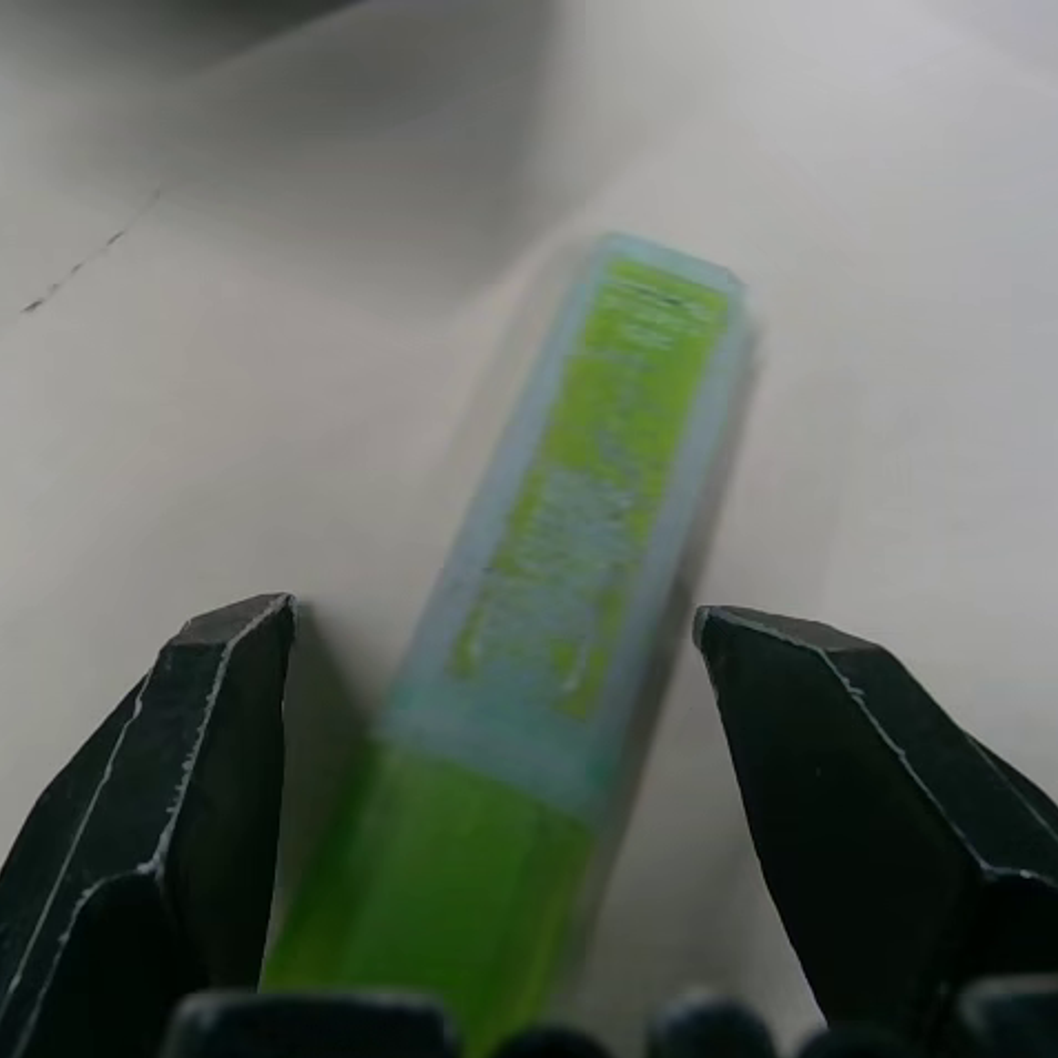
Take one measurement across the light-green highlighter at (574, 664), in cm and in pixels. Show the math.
True size ≈ 3.3 cm
Edges: (431, 600), (658, 702)
Size in pixels = sqrt((658 - 431)^2 + (702 - 600)^2) = 249 px
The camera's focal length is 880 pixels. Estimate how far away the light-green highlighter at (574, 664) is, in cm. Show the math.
Depth = focal length * true size / size in pixels = 880 * 3.3 / 249 = 11.7 cm
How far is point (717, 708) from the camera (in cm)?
11.3
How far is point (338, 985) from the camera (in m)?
0.083
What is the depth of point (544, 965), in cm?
8.9
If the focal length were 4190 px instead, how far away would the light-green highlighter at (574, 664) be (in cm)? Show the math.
Depth = focal length * true size / size in pixels = 4190 * 3.3 / 249 = 55.5 cm
